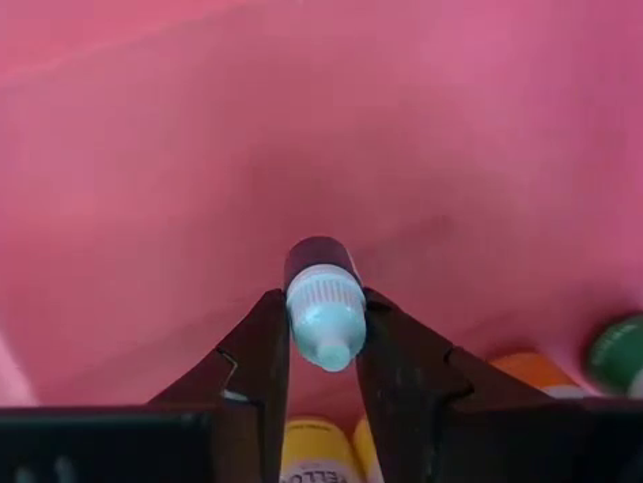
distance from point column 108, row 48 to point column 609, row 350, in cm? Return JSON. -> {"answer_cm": 18.3}
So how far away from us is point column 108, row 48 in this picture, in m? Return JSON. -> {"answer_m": 0.112}
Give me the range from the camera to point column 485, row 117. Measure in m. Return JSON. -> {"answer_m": 0.135}
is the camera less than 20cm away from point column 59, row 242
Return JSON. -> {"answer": true}
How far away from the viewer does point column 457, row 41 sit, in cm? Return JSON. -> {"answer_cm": 12.7}
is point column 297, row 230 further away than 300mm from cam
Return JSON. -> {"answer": false}
